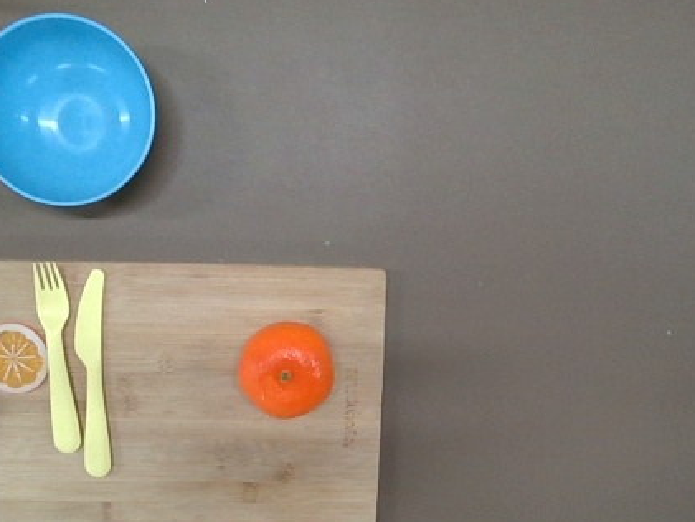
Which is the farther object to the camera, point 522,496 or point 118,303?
point 522,496

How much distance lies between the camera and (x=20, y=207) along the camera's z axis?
51.2 cm

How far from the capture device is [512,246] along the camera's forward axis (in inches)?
21.63

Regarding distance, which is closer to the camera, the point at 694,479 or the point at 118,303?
the point at 118,303

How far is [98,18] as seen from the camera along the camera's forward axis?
51.0cm

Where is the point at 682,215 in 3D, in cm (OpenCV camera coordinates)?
(28.4, -3.8, 56.1)

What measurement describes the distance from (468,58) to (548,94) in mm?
73

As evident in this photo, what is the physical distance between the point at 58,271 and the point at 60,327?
1.78 inches

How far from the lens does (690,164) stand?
0.559m

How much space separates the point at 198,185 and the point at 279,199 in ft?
0.219

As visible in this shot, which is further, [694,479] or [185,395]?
[694,479]

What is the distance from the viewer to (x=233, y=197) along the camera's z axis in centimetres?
52.8

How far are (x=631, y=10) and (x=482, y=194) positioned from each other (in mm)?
188

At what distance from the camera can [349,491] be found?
0.537 metres

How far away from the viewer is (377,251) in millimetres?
540

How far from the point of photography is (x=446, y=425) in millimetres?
554

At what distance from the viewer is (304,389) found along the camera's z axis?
46.9 cm

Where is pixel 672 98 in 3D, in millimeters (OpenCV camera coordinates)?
(268, -133, 554)

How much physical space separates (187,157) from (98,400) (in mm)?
212

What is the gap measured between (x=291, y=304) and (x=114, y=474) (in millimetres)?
209

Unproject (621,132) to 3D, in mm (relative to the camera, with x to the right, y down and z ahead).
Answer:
(227, -105, 552)
